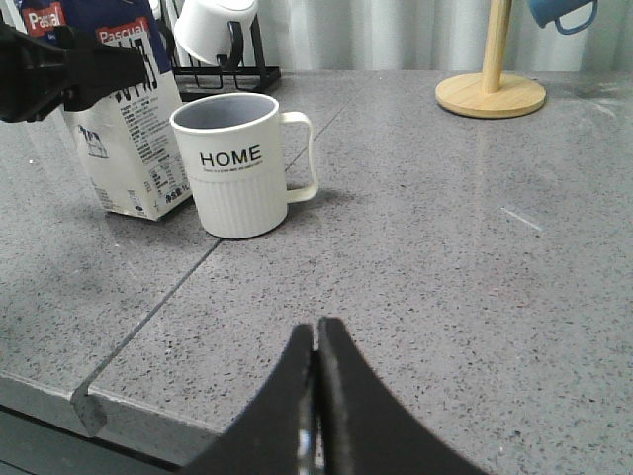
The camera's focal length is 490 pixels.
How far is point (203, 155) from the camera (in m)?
0.352
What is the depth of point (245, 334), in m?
0.303
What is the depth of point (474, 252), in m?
0.353
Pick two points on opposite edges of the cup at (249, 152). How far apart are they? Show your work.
Real size ≈ 11.6 cm
Edge pixels: (232, 93), (273, 229)
Size in pixels = √((273 - 232)² + (229 - 93)²) = 142 px
